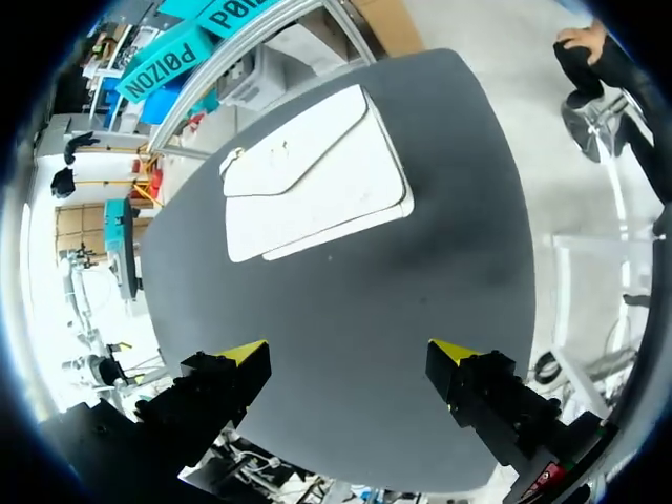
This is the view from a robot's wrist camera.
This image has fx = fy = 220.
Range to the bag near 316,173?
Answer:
around 6.9 in
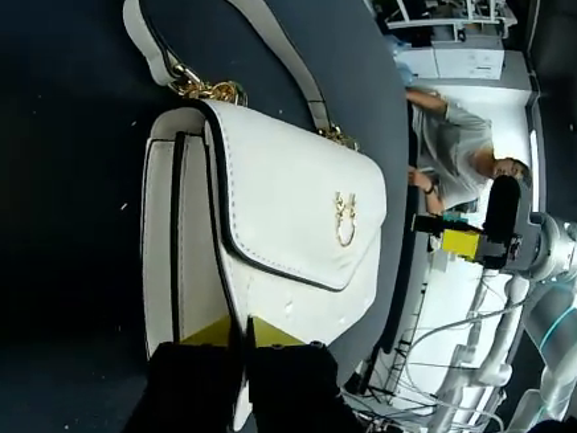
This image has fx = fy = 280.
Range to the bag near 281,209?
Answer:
around 4.3 in
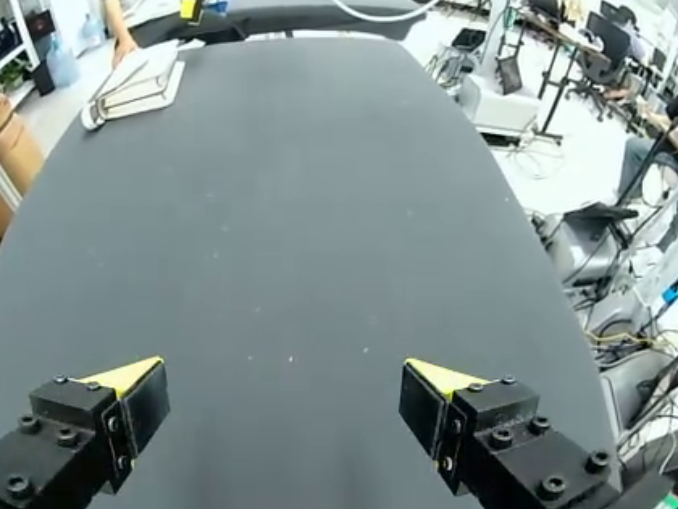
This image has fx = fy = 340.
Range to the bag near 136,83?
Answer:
around 16.8 in
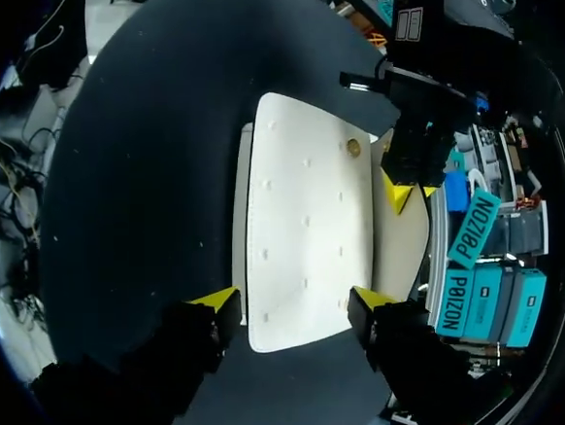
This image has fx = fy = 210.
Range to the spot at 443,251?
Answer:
around 28.0 in
